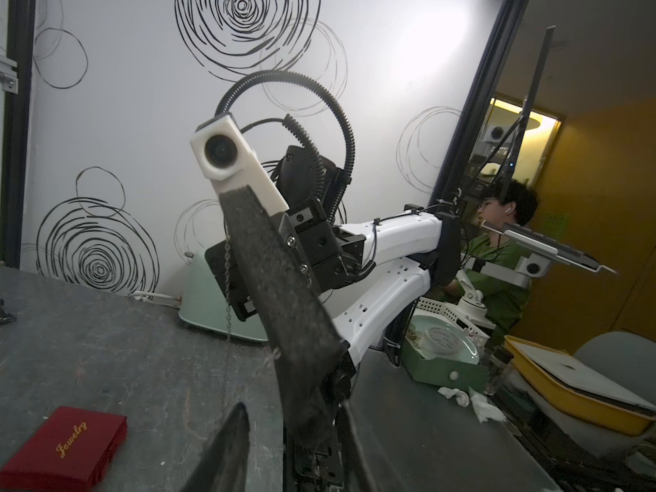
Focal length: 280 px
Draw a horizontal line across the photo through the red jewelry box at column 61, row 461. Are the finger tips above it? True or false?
true
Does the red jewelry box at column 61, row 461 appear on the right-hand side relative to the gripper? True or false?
false
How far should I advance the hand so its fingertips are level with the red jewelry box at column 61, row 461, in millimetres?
108
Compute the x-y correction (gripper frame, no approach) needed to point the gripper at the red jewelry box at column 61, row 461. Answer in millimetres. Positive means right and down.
[-253, 242]
